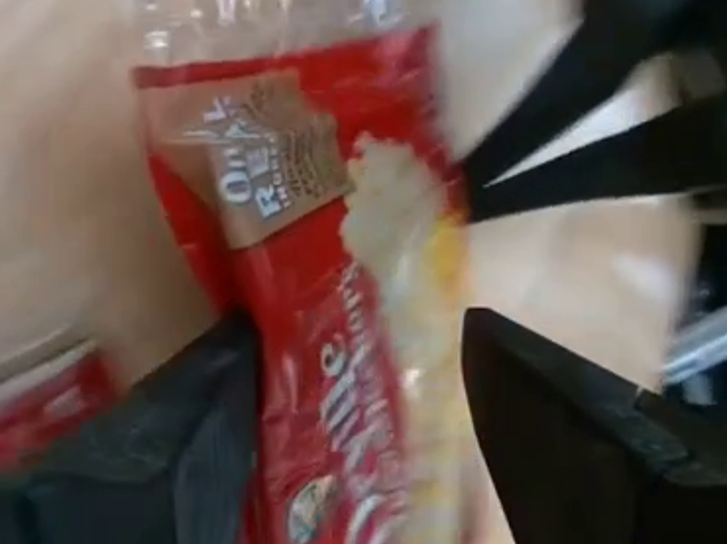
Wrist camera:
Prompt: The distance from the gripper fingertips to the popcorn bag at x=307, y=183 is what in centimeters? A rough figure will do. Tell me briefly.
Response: I'd put it at 3 centimeters.

